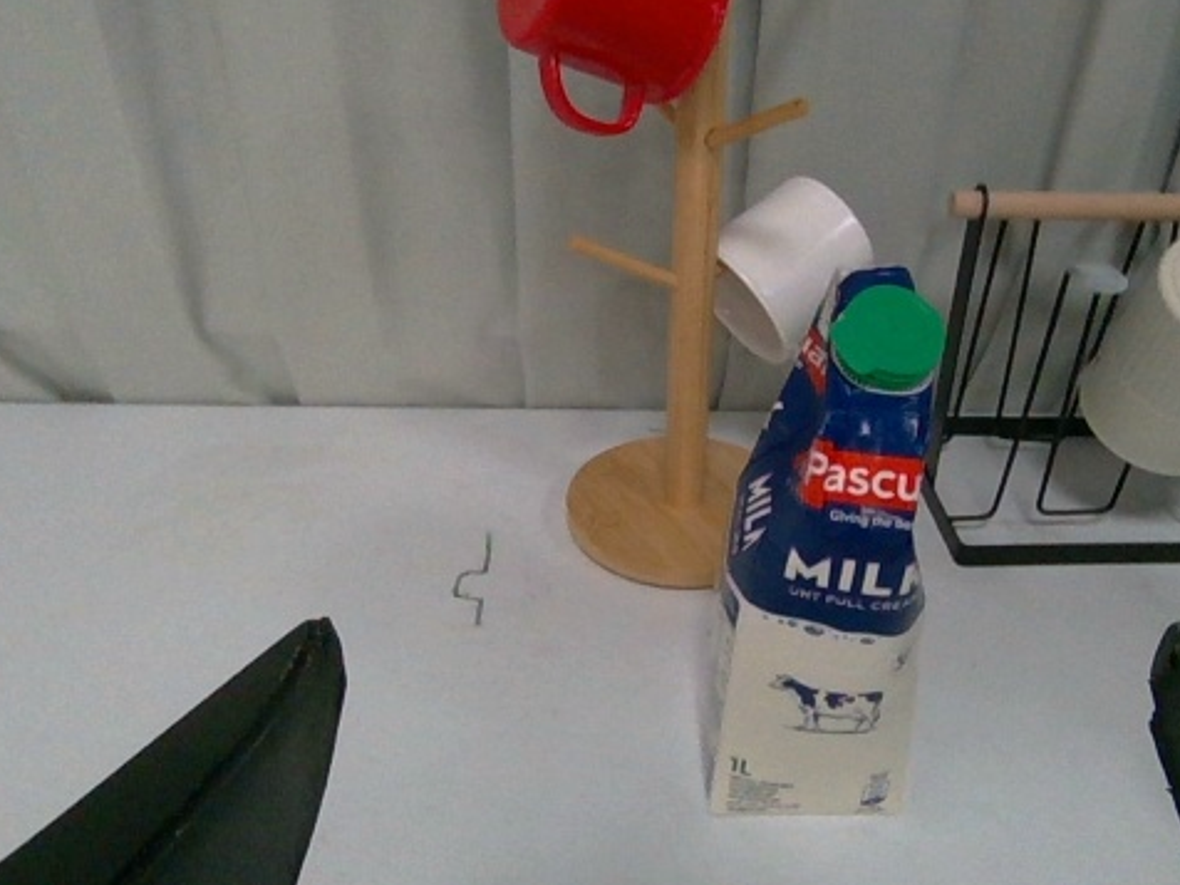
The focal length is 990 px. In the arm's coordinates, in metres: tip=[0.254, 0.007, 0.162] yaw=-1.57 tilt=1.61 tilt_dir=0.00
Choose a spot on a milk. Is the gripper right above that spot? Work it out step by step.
Milk: at (826, 559)
Where the gripper would land: below the image
Offset right in the image ≈ 0.052 m
Offset up in the image ≈ 0.164 m
Image right, in the arm's axes = (cos(yaw), sin(yaw)) = (cos(-1.57), sin(-1.57)) = (0.001, -1.000)
Image up, in the arm's axes = (-sin(yaw), cos(yaw)) = (1.000, 0.001)
Move = offset right · image right + offset up · image up = 0.052 · (0.001, -1.000) + 0.164 · (1.000, 0.001) = (0.164, -0.052) m
Target = tip + move = (0.254, 0.007) + (0.164, -0.052) = (0.418, -0.045) m
Length of the move = √(0.164² + (-0.052)²) = 0.172 m
Lined up (within 0.02 m)? 0.172 ≥ 0.02, so no
